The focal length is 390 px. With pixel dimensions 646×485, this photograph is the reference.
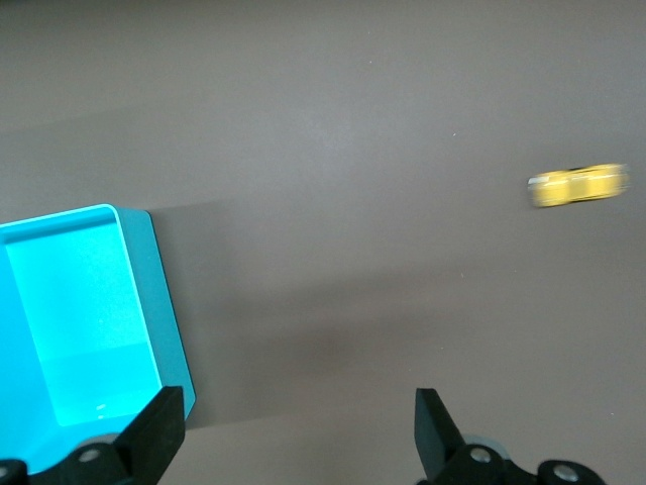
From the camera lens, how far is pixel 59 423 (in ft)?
1.97

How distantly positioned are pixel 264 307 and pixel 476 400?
1.140 ft

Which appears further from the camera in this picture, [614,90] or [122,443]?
[614,90]

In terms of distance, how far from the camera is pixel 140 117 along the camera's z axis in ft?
1.78

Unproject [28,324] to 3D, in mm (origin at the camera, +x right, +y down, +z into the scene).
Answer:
(-447, 117, 583)

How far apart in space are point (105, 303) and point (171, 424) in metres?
0.52

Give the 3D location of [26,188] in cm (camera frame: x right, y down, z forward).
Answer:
(-43.1, -8.4, 55.8)

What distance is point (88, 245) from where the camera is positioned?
56.6 cm

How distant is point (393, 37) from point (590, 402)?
603mm

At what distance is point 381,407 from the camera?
59.0 centimetres

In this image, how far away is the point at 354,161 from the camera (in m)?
0.54

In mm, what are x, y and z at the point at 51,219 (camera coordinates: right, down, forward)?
(-337, -33, 477)

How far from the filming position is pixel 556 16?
51.5 centimetres

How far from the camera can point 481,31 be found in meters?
0.52

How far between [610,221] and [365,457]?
19.62 inches

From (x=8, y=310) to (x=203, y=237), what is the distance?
296 mm

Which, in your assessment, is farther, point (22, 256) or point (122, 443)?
point (22, 256)

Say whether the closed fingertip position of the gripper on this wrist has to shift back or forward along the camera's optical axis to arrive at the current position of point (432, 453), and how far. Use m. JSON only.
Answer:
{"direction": "back", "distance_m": 0.041}

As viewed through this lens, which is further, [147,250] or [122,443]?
[147,250]

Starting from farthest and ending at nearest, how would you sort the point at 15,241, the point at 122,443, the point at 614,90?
1. the point at 15,241
2. the point at 614,90
3. the point at 122,443

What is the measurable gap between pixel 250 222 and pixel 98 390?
1.159 feet

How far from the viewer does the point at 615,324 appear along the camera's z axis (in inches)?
22.32

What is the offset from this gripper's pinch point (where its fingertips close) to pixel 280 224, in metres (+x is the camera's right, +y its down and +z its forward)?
(-0.055, -0.094, 0.394)

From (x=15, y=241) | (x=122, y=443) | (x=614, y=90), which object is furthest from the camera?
(x=15, y=241)

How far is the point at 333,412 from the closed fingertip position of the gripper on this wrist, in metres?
0.47

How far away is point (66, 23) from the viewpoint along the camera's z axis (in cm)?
52.8

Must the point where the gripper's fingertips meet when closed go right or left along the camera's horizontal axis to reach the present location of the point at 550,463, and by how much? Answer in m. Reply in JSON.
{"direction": "right", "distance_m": 0.068}
